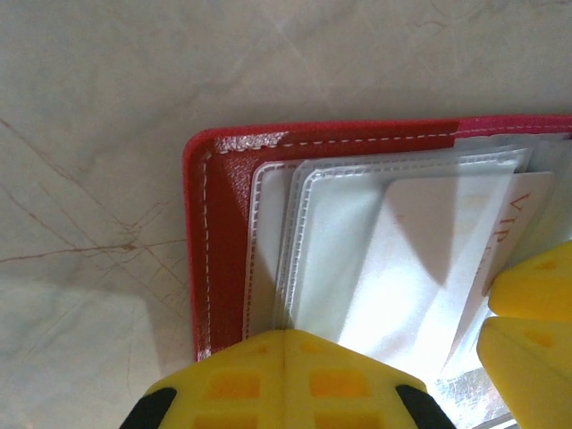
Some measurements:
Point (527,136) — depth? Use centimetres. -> 8.7 centimetres
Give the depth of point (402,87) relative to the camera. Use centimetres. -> 7.6 centimetres
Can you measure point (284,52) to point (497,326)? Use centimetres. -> 8.4 centimetres
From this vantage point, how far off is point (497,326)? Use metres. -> 0.089 metres
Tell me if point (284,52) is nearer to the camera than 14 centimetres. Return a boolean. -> true
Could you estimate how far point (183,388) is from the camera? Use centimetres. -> 6.3 centimetres
